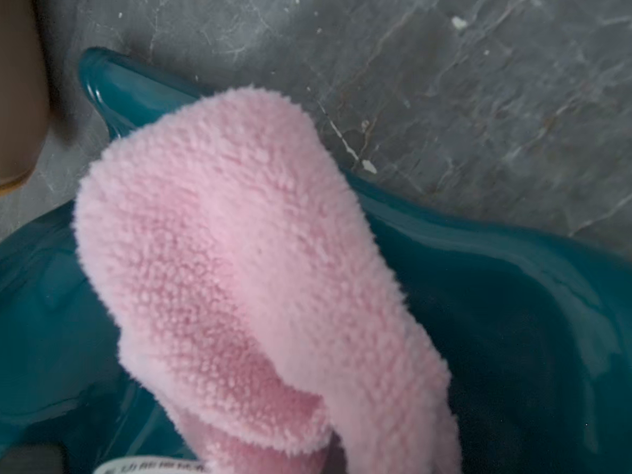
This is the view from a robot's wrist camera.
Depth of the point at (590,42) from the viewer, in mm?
79
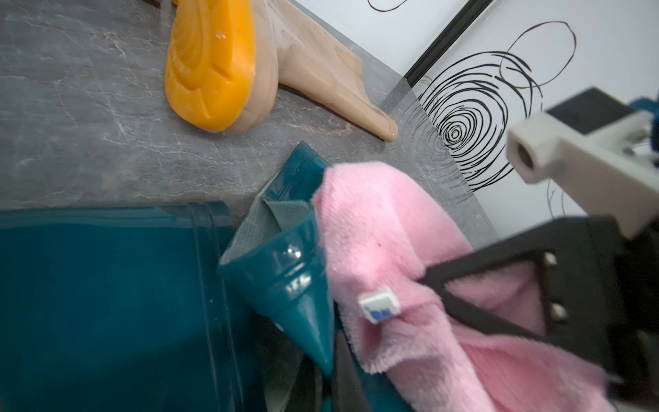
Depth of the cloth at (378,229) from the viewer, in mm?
132
